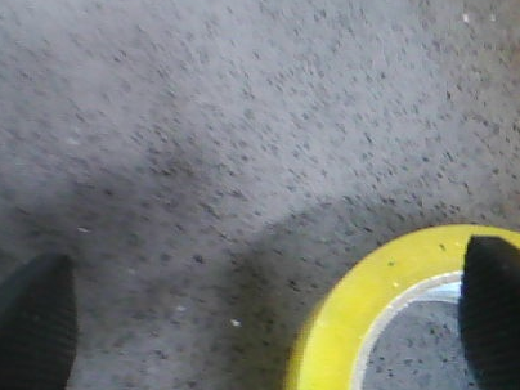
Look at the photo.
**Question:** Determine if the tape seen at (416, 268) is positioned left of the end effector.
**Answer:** no

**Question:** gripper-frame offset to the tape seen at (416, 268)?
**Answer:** 1.6 in right / 1.4 in down / 2.6 in forward

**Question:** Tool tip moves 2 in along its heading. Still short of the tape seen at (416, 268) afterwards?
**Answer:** yes

